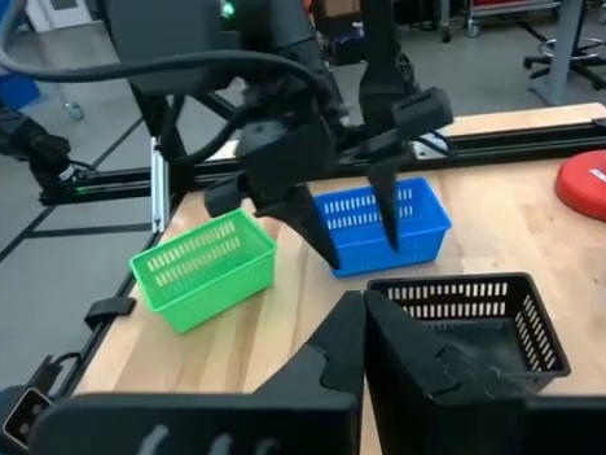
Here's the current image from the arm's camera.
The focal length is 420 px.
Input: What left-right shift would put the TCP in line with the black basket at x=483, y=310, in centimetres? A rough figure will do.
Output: 15 cm to the right
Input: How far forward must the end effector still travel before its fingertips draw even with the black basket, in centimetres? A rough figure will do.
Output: 27 cm
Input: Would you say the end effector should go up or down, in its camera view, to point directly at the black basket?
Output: down
